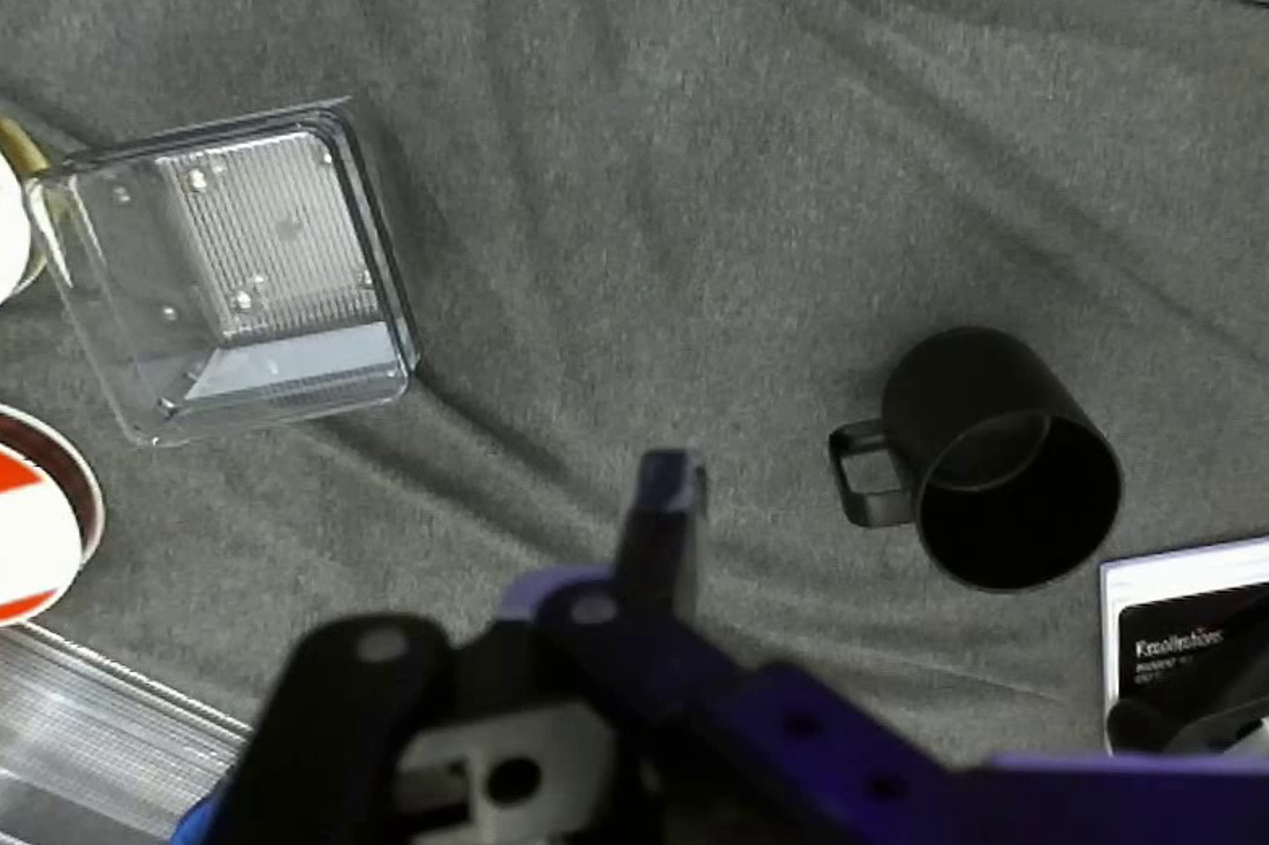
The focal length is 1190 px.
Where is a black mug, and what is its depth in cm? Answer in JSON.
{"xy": [1007, 459], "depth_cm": 52.6}
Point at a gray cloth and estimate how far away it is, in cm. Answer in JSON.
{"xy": [849, 68], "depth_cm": 48.6}
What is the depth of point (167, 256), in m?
0.48
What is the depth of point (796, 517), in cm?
57.3
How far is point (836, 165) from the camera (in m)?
0.50
